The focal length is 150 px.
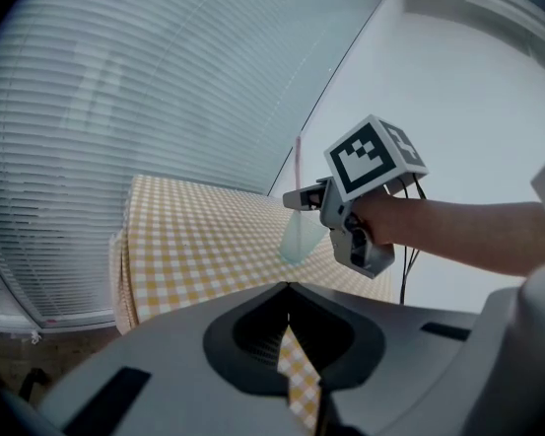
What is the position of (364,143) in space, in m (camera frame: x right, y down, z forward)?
(0.084, -0.069, 0.113)

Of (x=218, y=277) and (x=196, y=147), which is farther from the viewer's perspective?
(x=196, y=147)

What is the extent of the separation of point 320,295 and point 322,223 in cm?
9.9

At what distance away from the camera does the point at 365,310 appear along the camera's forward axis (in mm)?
57

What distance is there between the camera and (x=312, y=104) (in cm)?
52.8

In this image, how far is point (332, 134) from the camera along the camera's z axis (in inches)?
24.90

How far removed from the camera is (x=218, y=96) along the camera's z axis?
1.075ft

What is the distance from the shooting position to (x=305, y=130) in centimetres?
58.8

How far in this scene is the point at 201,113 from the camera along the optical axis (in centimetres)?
33.4

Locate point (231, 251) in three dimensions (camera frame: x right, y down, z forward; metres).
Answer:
(-0.070, 0.056, 0.245)

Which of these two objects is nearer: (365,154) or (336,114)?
(365,154)

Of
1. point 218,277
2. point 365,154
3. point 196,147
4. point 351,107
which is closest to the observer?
point 365,154

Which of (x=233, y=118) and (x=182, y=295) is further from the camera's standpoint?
(x=233, y=118)

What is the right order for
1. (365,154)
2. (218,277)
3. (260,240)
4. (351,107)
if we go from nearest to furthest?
(365,154) → (218,277) → (260,240) → (351,107)

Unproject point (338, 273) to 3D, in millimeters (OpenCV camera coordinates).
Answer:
(157, 136, 327)

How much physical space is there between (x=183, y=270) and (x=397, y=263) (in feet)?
2.604

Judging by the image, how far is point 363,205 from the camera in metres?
0.150

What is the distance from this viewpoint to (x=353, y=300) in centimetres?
6.9

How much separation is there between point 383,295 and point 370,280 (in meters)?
0.057

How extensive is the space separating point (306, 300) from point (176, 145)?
1.501 ft

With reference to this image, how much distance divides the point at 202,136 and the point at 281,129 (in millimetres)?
301

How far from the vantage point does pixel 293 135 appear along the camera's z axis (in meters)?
0.578

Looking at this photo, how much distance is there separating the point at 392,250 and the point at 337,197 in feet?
0.380
